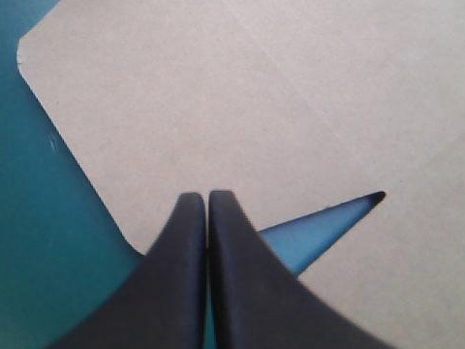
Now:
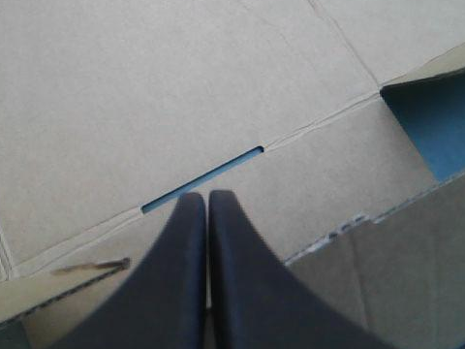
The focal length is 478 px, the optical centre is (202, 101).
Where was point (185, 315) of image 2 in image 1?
on the gripper
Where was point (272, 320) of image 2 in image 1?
on the gripper
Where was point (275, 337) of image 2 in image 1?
on the gripper
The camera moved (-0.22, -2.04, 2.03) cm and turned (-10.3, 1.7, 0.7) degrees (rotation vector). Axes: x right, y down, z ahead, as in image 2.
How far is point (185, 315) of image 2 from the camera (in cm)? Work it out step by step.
Match in image 1: it moves with the camera, so can't triangulate
Depth ≈ 6.8 cm
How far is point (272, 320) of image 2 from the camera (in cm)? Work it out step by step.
Match in image 1: it moves with the camera, so can't triangulate
Depth ≈ 6.6 cm
